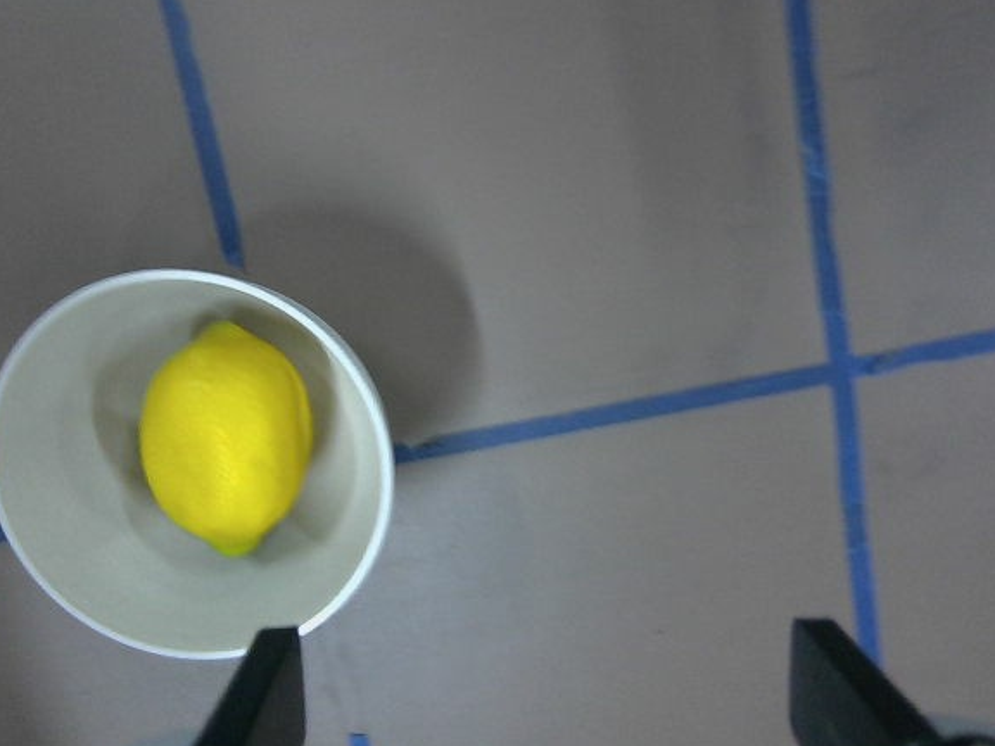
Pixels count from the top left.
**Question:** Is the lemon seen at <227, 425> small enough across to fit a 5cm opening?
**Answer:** No

